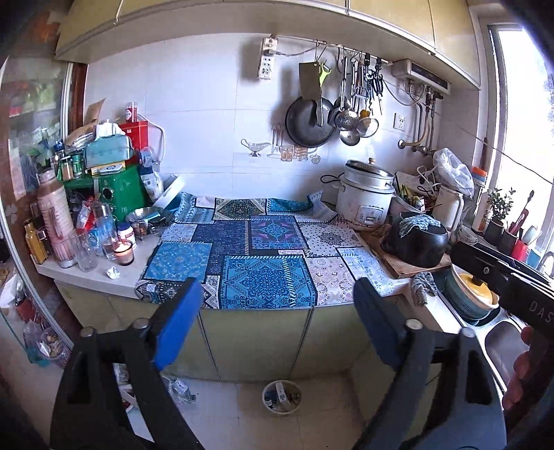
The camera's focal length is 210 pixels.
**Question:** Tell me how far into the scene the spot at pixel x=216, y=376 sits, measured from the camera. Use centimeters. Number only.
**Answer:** 78.6

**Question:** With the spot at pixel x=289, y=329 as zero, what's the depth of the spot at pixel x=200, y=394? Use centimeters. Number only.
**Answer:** 14.3

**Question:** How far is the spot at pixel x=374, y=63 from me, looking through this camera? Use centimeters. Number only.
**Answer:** 68.9

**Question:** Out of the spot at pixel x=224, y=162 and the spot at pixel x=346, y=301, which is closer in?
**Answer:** spot at pixel x=346, y=301

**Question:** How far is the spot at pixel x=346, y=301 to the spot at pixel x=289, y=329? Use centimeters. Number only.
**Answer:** 21.0

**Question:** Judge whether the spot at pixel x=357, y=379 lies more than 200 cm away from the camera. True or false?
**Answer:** false

